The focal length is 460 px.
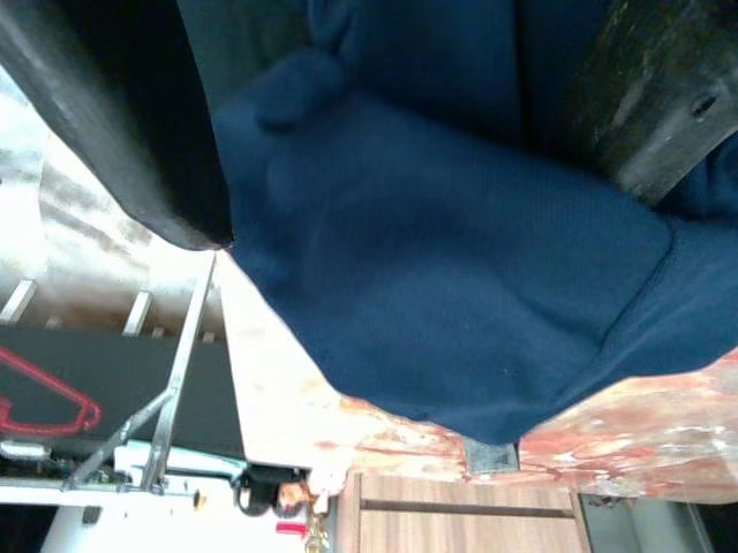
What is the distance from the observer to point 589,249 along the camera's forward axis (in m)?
0.072

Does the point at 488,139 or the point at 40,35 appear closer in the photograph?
the point at 40,35

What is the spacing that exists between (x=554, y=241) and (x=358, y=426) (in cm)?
50.9

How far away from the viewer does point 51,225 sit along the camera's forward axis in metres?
1.425

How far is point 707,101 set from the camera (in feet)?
0.186

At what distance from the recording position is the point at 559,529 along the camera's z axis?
112.7cm

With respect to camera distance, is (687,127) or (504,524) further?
(504,524)

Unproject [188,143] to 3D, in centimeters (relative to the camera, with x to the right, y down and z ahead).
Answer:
(-2.9, -2.2, 7.4)

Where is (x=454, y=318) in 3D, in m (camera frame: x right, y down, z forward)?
(0.016, 0.007, 0.084)

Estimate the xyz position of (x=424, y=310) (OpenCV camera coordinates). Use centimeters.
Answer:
(1.1, 0.5, 8.7)

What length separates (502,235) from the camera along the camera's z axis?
78 mm

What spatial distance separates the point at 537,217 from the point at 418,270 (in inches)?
0.89

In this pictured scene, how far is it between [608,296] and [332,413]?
0.475 metres

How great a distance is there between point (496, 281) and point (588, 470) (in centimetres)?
72.8

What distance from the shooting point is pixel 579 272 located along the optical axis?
0.073 meters

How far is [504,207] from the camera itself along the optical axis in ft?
0.255

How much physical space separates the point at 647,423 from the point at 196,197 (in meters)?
0.567

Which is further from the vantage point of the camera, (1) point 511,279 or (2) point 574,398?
(2) point 574,398

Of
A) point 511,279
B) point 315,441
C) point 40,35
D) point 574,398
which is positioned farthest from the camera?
point 315,441

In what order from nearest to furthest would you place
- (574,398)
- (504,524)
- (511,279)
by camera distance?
1. (511,279)
2. (574,398)
3. (504,524)

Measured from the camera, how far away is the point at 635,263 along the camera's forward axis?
6.9 centimetres

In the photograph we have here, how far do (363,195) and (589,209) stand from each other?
3.9cm

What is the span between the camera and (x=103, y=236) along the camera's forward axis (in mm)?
1456
